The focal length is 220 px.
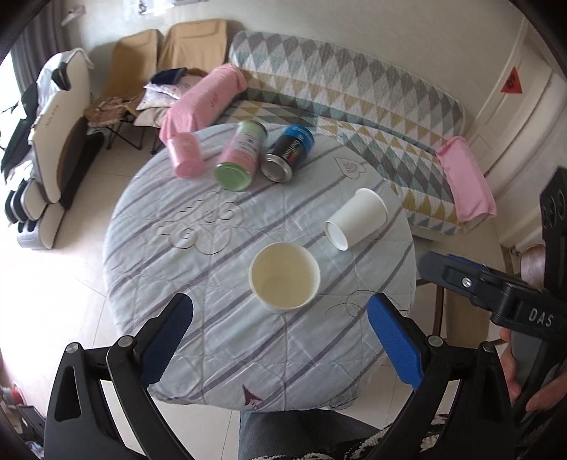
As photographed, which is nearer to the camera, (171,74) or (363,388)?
(363,388)

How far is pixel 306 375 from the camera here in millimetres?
243

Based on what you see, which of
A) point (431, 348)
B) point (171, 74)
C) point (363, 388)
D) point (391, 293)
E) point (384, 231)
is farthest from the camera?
point (171, 74)

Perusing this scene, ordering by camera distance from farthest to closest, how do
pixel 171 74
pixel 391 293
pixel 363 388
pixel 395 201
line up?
pixel 171 74 > pixel 395 201 > pixel 391 293 > pixel 363 388

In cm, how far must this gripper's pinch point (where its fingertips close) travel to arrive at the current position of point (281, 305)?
8.7

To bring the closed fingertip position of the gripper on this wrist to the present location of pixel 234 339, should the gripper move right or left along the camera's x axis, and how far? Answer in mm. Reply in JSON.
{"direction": "left", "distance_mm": 58}

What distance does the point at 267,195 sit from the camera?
0.377 metres

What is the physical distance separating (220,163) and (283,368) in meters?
0.314

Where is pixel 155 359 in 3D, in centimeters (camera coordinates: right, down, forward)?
(-5.1, 5.2, 6.9)

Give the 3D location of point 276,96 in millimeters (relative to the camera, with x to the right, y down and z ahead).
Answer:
(-8, -838, 1150)

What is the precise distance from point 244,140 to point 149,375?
36.1cm

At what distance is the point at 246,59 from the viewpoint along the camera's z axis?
992 millimetres

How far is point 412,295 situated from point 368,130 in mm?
1153

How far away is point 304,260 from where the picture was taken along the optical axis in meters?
0.234

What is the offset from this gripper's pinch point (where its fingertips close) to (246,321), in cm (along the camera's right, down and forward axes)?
(-4.2, 8.3, 14.2)

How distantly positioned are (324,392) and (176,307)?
255mm

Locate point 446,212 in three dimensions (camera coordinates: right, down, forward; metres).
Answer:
(0.920, -0.113, 0.929)

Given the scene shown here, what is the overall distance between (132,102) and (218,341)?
155.8 centimetres

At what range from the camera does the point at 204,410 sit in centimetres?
70.2

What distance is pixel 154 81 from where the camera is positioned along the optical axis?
0.948 m

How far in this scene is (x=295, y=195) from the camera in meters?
0.385

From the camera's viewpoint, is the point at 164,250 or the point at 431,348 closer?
the point at 431,348

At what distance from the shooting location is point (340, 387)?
9.39 inches

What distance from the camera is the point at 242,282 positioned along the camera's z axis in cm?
29.8

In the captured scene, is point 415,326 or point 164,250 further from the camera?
point 164,250

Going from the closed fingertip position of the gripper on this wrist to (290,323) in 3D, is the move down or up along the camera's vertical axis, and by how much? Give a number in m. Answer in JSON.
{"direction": "down", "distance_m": 0.088}

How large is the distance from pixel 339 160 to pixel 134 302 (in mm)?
468
